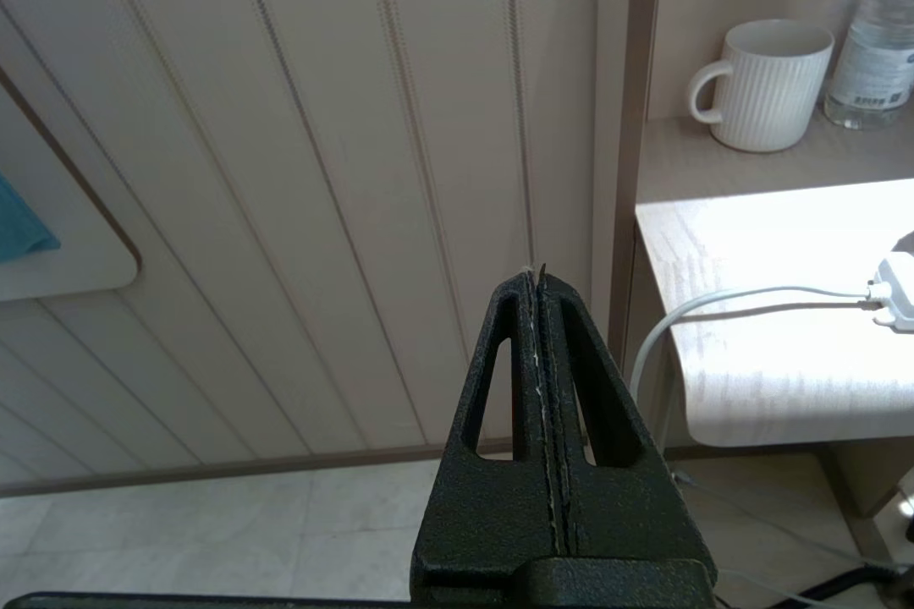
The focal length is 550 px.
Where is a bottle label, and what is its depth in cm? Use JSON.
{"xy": [878, 73], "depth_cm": 49.3}
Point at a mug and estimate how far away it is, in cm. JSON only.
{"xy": [768, 68], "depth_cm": 46.9}
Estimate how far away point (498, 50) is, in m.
0.56
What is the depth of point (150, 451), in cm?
108.1
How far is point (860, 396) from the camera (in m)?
0.36
